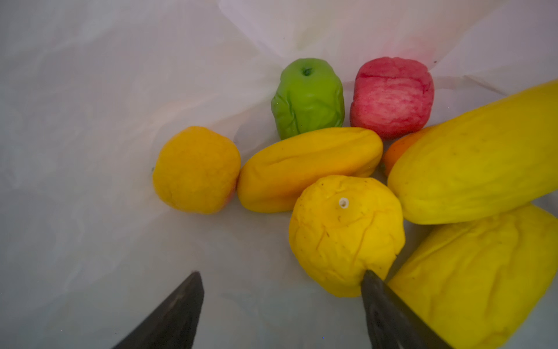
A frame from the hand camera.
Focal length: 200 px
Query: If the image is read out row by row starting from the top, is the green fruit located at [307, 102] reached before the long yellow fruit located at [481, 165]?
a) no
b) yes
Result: b
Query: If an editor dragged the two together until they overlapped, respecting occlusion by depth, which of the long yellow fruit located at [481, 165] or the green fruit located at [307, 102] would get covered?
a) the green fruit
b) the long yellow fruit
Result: a
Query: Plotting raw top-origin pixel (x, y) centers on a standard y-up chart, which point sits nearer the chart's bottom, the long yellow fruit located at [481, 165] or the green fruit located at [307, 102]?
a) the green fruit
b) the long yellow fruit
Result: a
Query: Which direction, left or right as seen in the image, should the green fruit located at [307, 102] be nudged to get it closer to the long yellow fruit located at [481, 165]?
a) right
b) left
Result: a
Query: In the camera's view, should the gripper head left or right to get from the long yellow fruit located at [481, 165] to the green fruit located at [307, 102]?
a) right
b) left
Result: b
